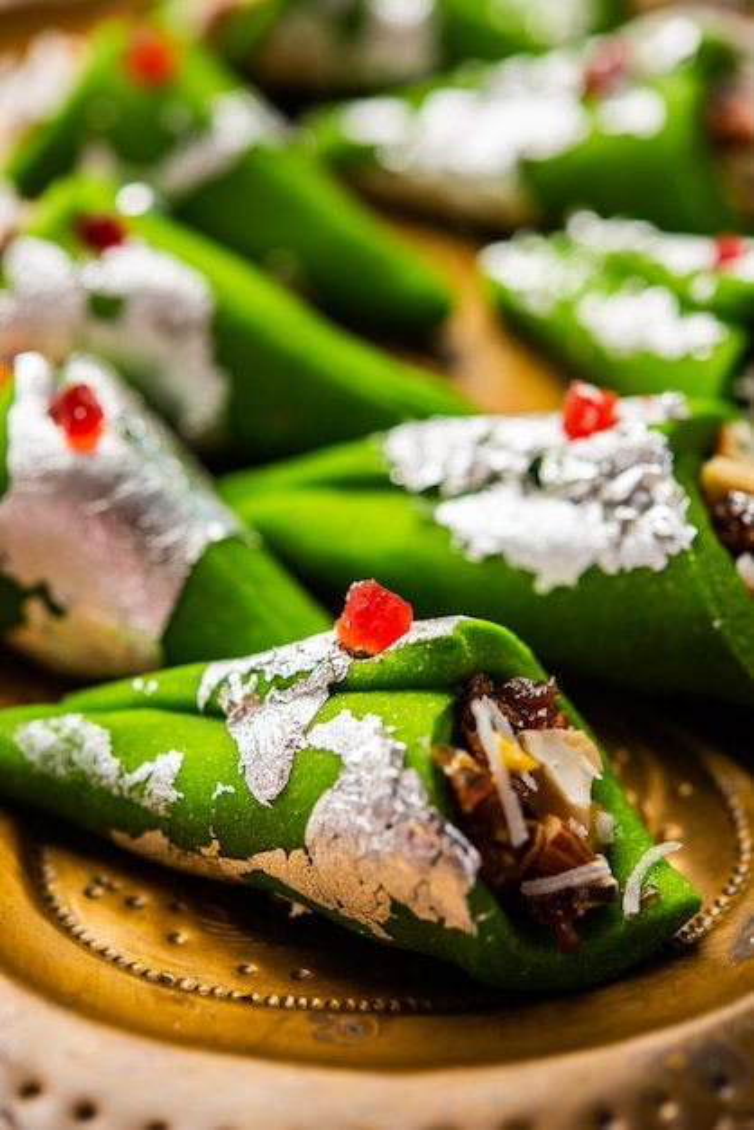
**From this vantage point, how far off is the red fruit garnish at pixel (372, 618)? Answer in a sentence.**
The red fruit garnish at pixel (372, 618) lies at roughly 19.7 centimeters from the camera.

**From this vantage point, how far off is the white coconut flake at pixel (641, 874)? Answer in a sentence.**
The white coconut flake at pixel (641, 874) lies at roughly 19.2 centimeters from the camera.

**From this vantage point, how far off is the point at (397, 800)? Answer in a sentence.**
The point at (397, 800) lies at roughly 18.4 centimeters from the camera.

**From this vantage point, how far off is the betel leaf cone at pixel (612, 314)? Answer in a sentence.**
The betel leaf cone at pixel (612, 314) lies at roughly 27.8 centimeters from the camera.

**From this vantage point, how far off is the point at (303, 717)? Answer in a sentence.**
The point at (303, 717) lies at roughly 19.6 centimeters from the camera.

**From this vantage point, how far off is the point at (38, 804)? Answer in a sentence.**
The point at (38, 804) lies at roughly 21.4 centimeters from the camera.

